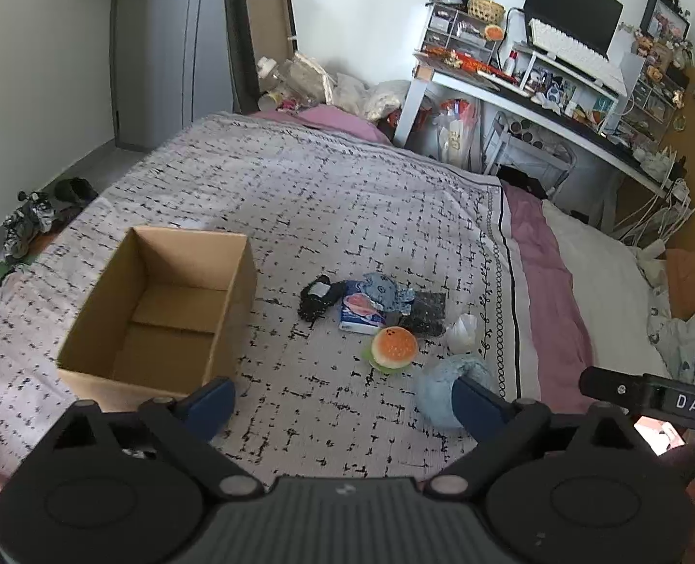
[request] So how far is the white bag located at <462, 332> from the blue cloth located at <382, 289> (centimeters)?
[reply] 11.2 cm
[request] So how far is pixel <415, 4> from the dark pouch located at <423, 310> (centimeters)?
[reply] 110.1 cm
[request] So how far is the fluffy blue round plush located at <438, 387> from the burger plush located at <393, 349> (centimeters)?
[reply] 6.8 cm
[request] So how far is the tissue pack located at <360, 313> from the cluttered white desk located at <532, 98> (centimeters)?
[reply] 86.5 cm
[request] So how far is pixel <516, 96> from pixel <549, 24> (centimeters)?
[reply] 41.8 cm
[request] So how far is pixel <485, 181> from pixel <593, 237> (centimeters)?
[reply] 34.3 cm
